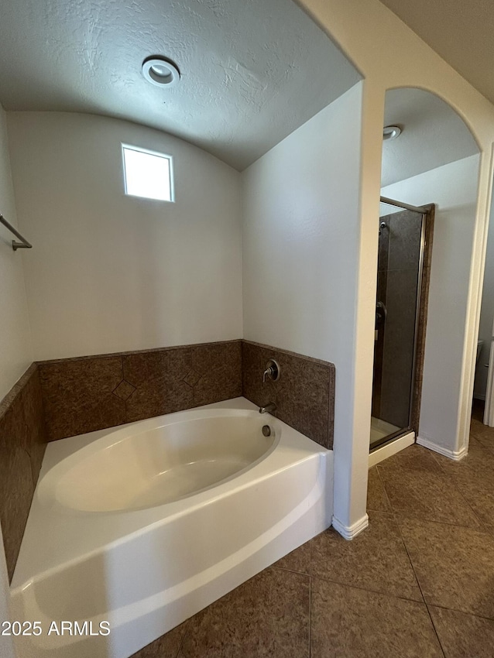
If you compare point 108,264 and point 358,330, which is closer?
point 358,330

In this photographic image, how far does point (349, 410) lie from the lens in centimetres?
125

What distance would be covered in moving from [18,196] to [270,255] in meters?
1.42

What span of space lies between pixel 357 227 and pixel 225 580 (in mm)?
1598

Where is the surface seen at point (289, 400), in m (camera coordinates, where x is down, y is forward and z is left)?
(0.45, 1.61, -0.26)

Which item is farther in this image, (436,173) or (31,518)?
(436,173)

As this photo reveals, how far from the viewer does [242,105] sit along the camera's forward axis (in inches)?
52.4

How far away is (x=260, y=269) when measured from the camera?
1.84m

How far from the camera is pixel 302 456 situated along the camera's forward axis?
132cm

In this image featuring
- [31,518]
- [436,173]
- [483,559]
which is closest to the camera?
[31,518]

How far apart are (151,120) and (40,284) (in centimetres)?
114

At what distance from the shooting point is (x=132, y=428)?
1.64 metres

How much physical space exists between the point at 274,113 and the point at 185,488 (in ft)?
7.28

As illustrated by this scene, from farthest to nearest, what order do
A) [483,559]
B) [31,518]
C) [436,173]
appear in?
[436,173], [483,559], [31,518]

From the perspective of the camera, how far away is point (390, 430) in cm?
217

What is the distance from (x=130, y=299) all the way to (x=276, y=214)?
109 cm

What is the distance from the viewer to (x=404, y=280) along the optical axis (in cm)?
214

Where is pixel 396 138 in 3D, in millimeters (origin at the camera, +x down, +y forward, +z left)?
(-1203, 1626, -946)

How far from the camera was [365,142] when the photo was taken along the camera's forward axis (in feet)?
3.61

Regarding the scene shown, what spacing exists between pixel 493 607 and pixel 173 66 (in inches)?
101

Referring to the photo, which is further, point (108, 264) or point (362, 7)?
point (108, 264)

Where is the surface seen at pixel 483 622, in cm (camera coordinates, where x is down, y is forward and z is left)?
(109, 96, -88)

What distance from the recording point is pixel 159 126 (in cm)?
159
